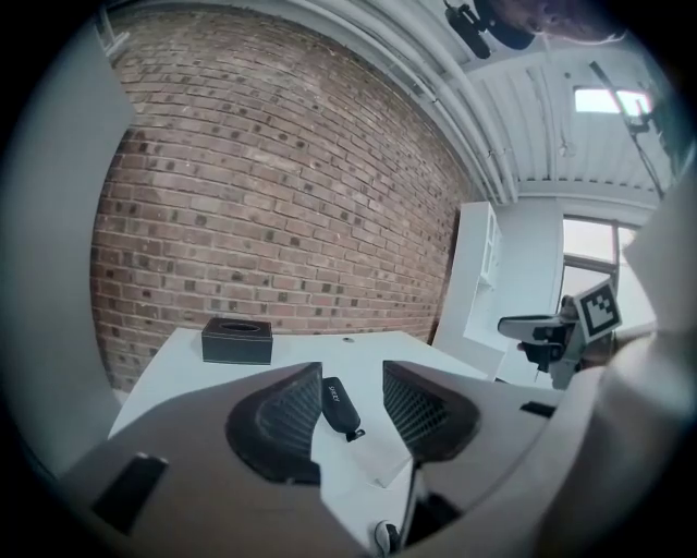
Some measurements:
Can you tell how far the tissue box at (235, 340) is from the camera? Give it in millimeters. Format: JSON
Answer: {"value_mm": 390}
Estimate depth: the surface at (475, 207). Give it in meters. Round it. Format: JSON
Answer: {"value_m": 1.16}
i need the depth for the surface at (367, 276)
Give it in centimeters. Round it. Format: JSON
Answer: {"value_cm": 89}
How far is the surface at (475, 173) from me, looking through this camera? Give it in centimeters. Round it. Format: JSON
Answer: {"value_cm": 155}
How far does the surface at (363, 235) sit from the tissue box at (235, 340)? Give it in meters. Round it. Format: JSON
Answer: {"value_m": 0.70}
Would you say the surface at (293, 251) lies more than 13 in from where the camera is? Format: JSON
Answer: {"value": true}
